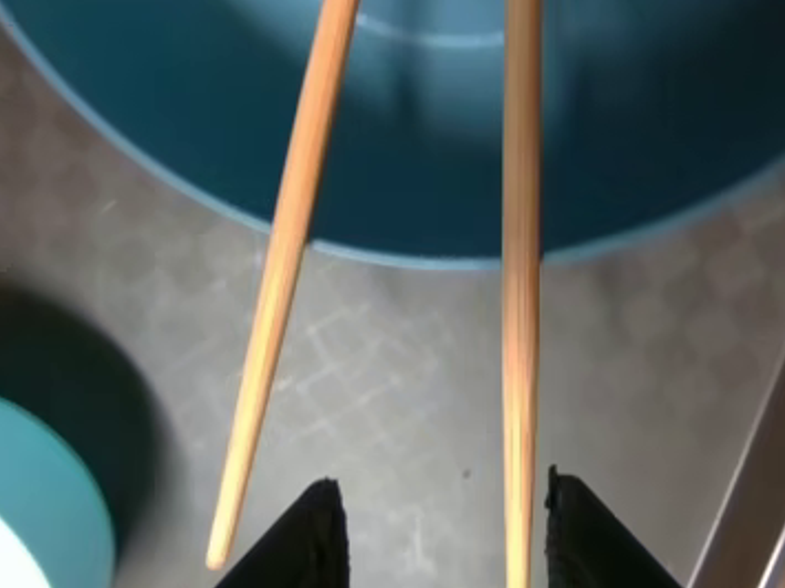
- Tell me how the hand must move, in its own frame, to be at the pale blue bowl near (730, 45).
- right by 6.5 centimetres, up by 5.2 centimetres, forward by 9.2 centimetres
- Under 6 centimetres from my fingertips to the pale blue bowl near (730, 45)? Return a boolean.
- false
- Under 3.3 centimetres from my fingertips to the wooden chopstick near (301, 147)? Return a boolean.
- false
